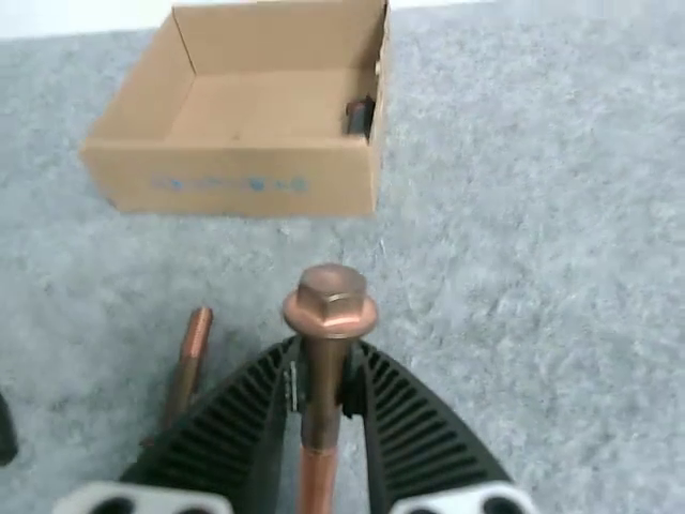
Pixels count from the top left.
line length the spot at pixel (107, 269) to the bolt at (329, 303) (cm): 19.7
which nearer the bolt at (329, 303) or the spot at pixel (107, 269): bolt at (329, 303)
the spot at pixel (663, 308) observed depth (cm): 21.3
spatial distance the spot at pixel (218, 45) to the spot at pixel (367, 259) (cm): 21.1
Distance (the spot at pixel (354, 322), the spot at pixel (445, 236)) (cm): 15.0
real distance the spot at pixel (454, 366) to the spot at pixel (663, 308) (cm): 9.7
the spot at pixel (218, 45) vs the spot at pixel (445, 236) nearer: spot at pixel (445, 236)
